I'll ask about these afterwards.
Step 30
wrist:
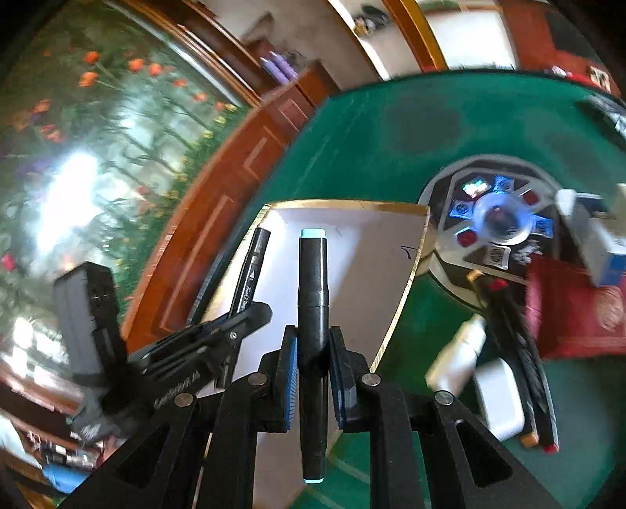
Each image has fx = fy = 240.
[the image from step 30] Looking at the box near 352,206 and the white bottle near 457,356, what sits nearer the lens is the white bottle.
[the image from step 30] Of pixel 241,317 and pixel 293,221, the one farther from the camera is pixel 293,221.
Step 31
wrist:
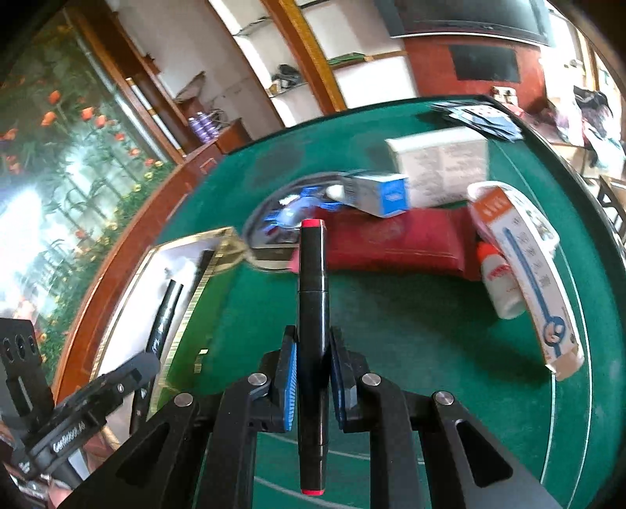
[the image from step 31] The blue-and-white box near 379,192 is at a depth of 8 in.
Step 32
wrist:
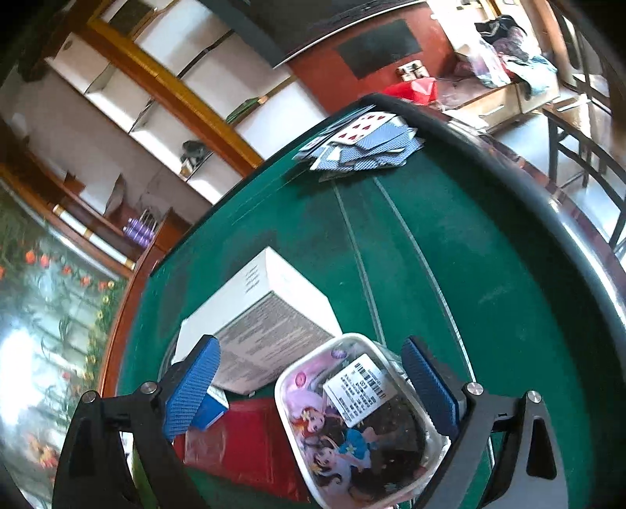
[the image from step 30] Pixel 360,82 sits 48 in from the camera.
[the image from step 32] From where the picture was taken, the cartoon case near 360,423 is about 4 in away.
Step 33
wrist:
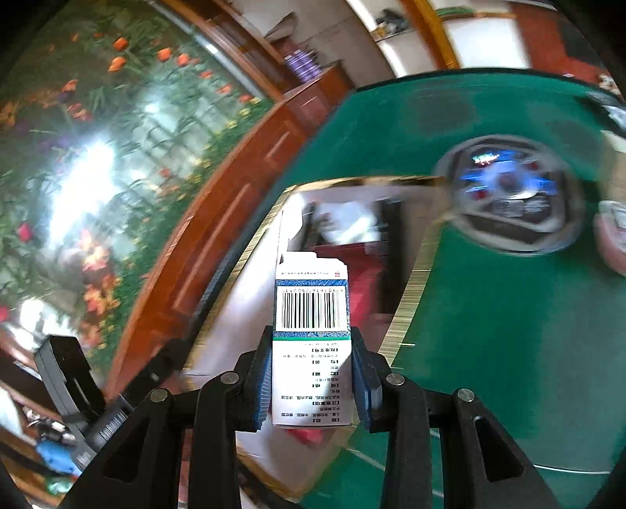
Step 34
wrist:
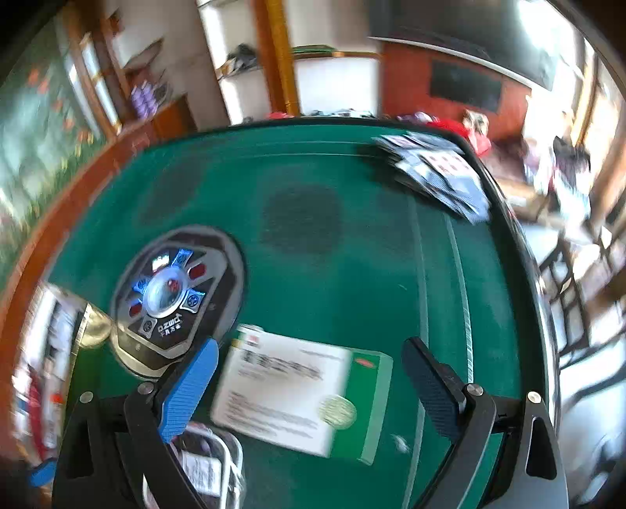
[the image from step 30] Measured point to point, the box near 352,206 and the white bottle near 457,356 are 7 in apart.
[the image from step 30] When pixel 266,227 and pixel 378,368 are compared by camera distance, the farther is pixel 266,227.
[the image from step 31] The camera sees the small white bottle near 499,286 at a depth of 5 in.
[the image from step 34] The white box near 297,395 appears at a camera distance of 7 in.
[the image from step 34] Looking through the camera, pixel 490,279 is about 8 in away.
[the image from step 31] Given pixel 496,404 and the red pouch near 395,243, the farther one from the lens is the red pouch near 395,243.
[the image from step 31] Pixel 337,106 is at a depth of 50 in.
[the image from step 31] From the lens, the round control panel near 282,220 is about 13 in away.
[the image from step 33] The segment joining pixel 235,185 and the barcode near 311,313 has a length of 42 in.
